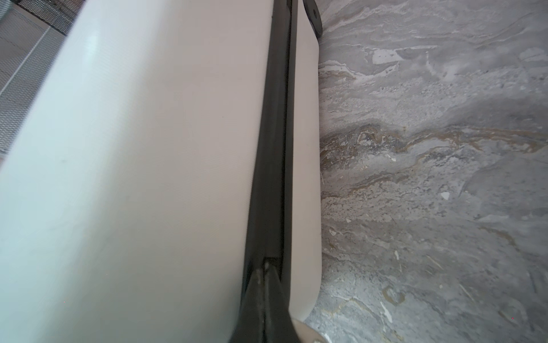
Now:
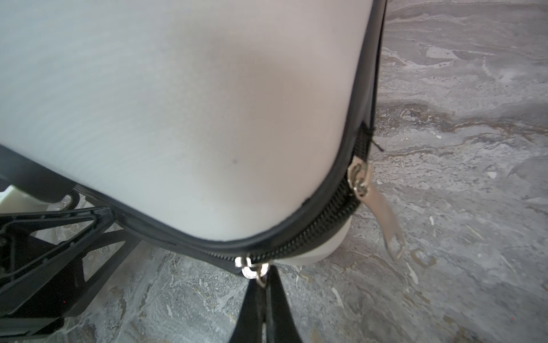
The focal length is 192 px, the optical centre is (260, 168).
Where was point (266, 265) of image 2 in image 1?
moved
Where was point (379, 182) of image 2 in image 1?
[348, 220]
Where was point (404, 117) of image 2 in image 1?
[361, 142]
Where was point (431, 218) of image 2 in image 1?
[395, 252]
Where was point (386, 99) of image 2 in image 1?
[343, 125]
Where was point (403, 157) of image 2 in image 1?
[365, 188]
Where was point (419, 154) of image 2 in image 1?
[379, 182]
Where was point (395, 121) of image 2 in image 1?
[353, 149]
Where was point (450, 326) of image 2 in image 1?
out of view
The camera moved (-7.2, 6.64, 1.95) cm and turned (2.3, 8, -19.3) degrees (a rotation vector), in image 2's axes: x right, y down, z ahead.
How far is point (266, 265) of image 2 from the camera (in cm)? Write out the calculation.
In image 1: it moved, so can't triangulate
Estimated depth ≈ 7.8 cm
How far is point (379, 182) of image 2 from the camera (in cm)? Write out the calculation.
In image 1: (348, 220)
Lens distortion: small
Without the rotation = (348, 220) rotated by (-2.3, -8, 19.3) degrees = (297, 247)
Shift in x = 297 - 379 = -82 px
Pixels from centre = 297 - 260 = 37 px
Depth = (focal length * move right - pixels from centre * move ahead) / shift = (192 * (-7.2) - 37 * 1.95) / (-82) = (-1382.4 - 72.15) / (-82) = -1454.55 / (-82) = 17.7 cm
